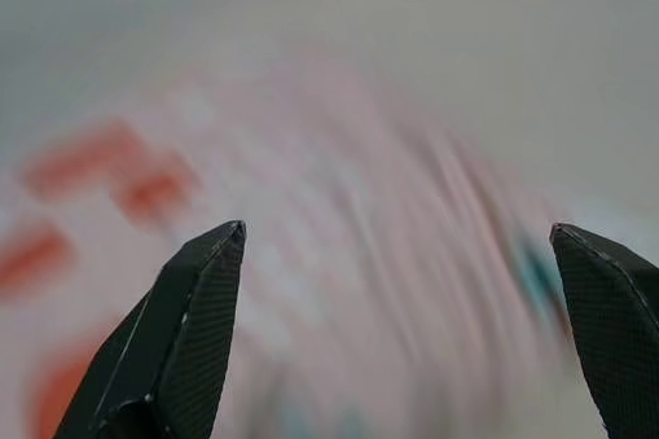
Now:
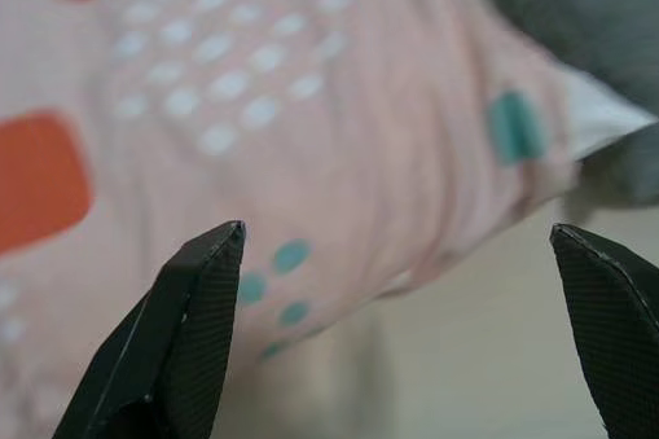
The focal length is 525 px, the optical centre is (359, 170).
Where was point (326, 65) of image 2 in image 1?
[359, 240]
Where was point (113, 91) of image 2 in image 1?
hidden
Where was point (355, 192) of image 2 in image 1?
[404, 353]
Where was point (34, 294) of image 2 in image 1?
out of view
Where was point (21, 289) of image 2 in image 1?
out of view
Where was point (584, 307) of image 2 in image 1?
on the gripper
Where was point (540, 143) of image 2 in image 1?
hidden
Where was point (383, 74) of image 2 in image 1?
[410, 238]
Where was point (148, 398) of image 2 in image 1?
on the gripper
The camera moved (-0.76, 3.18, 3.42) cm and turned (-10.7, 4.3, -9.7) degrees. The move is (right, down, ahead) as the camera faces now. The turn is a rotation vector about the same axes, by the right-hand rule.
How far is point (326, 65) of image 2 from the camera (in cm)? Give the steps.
In image 1: (359, 240)
Lens distortion: small
With the camera's turn undone = (359, 240) rotated by (10.7, -4.3, 9.7) degrees = (316, 138)
Shift in y = 138 − 65 = 73 px
Pixels from centre = 138 − 170 = -32 px
Depth = (focal length × move down − pixels from centre × move ahead) ÷ shift = (525 × 3.18 − (-32) × 3.42) ÷ 73 = (1669.5 − (-109.44)) ÷ 73 = 1778.94 ÷ 73 = 24.4 cm
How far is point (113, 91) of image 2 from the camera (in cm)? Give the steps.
In image 1: hidden, so can't triangulate
Estimated depth ≈ 23.0 cm
